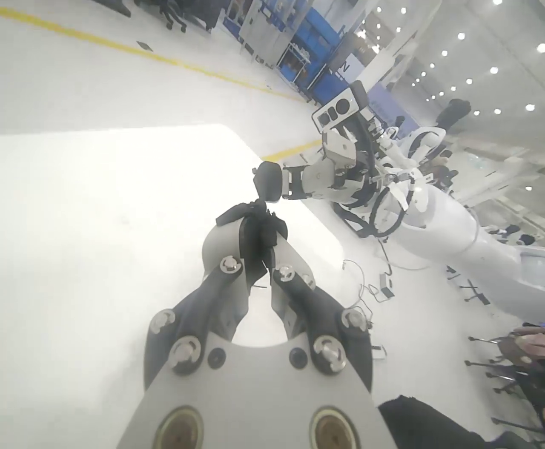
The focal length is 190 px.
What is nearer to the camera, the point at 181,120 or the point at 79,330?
the point at 79,330

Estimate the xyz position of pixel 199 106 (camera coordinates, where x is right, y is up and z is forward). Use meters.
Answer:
(-0.627, 1.172, 1.900)

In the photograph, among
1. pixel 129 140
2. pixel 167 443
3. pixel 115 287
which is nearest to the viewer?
pixel 167 443

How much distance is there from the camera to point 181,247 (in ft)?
1.043

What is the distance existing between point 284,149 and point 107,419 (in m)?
2.728

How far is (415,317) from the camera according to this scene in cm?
200.8

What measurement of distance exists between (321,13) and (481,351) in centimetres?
726.6

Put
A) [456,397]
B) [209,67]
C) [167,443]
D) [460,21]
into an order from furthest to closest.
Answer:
[460,21] > [209,67] > [456,397] > [167,443]

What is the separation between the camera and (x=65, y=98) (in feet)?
3.463

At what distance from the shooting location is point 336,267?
55.9 cm

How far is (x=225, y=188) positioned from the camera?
471 millimetres

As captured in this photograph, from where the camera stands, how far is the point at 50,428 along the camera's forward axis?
0.159 metres

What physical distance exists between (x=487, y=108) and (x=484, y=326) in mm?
4615

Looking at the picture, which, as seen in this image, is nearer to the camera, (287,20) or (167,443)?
(167,443)

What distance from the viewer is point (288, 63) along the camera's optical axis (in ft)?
17.092

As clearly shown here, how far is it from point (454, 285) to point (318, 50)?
611.7cm

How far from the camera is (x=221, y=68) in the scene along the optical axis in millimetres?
2901

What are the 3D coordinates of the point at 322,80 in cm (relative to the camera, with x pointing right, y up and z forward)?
(168.7, 394.1, 526.2)

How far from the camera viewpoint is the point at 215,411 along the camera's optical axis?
0.048 m

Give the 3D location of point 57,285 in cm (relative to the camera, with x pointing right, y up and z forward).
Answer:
(-22.5, -6.9, 20.9)

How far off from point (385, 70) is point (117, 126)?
672.2 cm

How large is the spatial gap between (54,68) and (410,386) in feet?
10.307
